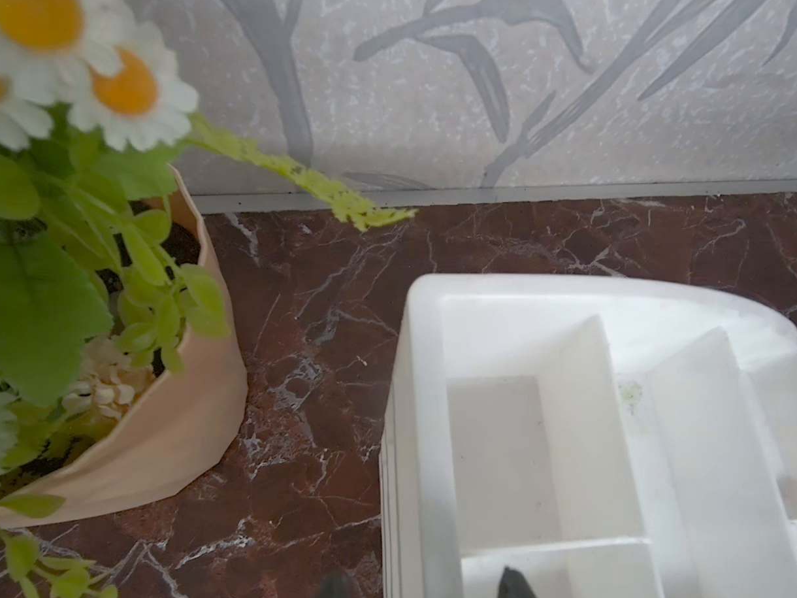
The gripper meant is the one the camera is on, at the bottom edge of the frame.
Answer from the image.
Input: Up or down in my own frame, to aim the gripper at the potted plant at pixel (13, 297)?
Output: up
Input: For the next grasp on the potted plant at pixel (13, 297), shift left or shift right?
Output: left
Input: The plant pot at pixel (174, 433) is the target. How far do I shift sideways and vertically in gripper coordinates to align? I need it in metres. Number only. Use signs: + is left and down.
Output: [0.127, 0.052]
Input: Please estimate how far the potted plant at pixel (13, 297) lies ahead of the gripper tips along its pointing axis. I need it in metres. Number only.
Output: 0.059
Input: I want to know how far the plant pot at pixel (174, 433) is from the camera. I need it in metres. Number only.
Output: 0.225
